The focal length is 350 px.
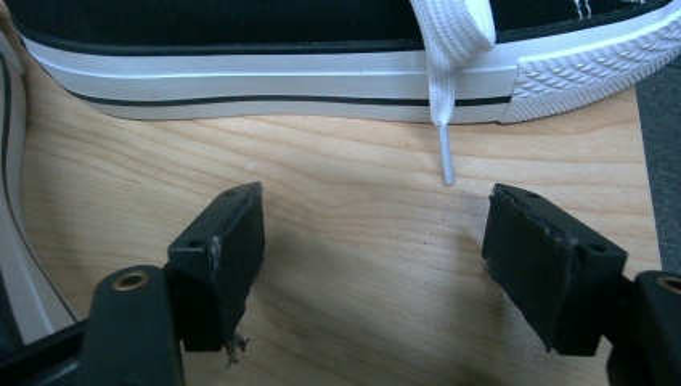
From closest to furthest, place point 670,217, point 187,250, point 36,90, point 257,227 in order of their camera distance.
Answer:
point 187,250 < point 257,227 < point 36,90 < point 670,217

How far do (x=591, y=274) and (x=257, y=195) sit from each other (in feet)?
0.238

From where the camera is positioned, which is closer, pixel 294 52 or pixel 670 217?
pixel 294 52

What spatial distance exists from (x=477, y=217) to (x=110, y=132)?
13.7 cm

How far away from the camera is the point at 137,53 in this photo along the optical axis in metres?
0.104

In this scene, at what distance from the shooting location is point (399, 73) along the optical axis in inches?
4.38

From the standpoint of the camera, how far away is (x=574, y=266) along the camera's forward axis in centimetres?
6.4

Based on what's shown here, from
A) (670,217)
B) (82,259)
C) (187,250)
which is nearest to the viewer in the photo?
(187,250)

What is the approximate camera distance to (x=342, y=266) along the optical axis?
4.23 inches

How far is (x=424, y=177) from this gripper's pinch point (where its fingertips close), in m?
0.025

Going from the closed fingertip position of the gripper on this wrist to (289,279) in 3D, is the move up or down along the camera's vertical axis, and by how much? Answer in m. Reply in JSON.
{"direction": "down", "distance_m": 0.020}

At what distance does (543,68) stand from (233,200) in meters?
0.100

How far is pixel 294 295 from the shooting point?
104 mm

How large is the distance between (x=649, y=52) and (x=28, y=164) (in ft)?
0.711

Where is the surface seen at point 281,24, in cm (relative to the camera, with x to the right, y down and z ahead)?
(-1.7, -4.9, 10.3)

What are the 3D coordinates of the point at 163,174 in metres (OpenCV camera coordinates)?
(-0.062, -0.006, 0.122)

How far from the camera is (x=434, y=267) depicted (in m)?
0.107

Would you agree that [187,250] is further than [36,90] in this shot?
No

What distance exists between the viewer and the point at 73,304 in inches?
4.12

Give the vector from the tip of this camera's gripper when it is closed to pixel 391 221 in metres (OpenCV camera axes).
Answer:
(0.008, 0.003, 0.001)

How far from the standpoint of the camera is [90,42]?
10.2 centimetres

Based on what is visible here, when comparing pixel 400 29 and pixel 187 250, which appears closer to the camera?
pixel 187 250

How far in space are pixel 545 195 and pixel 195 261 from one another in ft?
0.363

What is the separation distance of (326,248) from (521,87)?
8.1 cm

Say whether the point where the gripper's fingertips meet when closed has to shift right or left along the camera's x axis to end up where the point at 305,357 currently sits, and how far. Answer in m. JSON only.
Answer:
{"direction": "left", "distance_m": 0.018}

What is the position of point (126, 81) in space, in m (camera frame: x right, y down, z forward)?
(-0.068, -0.036, 0.111)

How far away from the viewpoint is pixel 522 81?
4.34 inches
